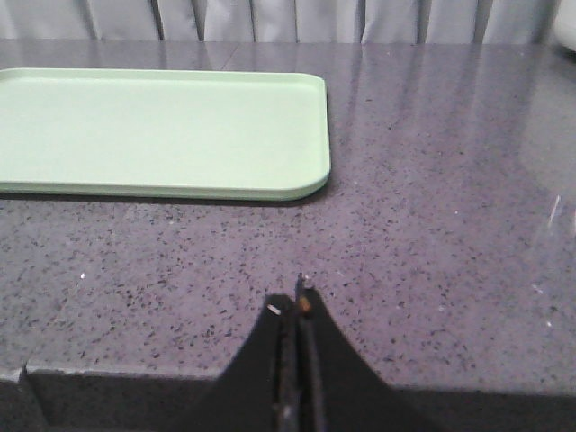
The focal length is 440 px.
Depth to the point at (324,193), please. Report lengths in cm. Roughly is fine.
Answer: 30 centimeters
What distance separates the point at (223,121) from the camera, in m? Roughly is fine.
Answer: 0.41 meters
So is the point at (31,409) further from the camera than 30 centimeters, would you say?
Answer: no
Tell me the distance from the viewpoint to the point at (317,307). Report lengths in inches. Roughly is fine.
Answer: 4 inches
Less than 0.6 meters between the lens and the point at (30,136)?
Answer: yes
